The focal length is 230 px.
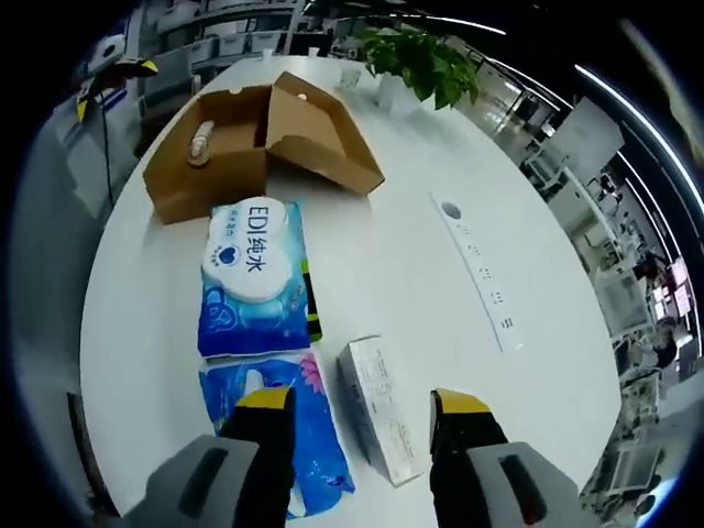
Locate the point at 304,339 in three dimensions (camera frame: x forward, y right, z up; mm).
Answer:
(182, -49, -47)

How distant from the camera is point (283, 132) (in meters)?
0.239

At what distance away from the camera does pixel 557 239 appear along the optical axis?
0.524 m

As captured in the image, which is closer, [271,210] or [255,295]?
[255,295]

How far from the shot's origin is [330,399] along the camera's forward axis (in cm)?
19.4

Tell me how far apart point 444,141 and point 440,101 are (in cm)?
12.5

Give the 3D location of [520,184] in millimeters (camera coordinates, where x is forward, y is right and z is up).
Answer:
(621, 543, 341)

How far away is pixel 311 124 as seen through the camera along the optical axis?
1.073ft

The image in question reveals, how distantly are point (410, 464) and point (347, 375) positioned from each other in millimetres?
91

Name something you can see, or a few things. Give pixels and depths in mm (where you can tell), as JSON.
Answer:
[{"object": "plant", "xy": [417, 55]}, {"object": "wipes pack", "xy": [253, 274], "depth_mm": 157}, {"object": "small white carton", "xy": [380, 408], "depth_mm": 146}, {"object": "box", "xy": [260, 139], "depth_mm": 337}, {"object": "socket strip", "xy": [472, 264], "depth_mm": 330}, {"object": "flowered pack", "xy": [316, 433], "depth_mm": 135}]

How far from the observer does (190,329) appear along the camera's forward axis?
181 mm

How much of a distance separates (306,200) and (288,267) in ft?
0.526

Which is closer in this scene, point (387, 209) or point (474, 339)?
point (474, 339)

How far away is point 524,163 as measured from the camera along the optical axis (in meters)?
2.340

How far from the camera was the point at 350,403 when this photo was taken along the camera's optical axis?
0.192m

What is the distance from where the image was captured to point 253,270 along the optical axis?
0.158m

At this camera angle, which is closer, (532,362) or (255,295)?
(255,295)

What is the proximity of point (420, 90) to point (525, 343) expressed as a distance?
0.626 m
